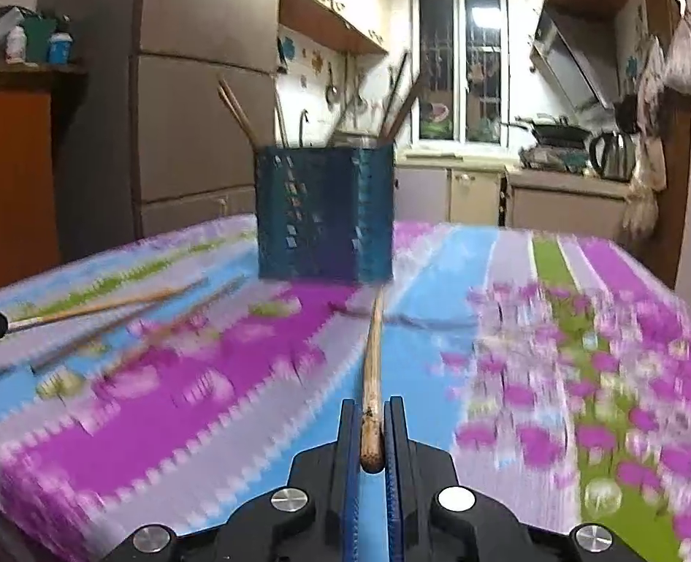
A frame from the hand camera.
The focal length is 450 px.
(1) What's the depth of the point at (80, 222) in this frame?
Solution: About 1041 millimeters
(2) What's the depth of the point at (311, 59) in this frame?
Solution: About 2867 millimeters
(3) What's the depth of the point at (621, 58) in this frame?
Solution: About 1644 millimeters
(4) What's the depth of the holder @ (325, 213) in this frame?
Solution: About 431 millimeters
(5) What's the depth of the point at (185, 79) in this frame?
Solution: About 969 millimeters
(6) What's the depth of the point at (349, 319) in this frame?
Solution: About 356 millimeters
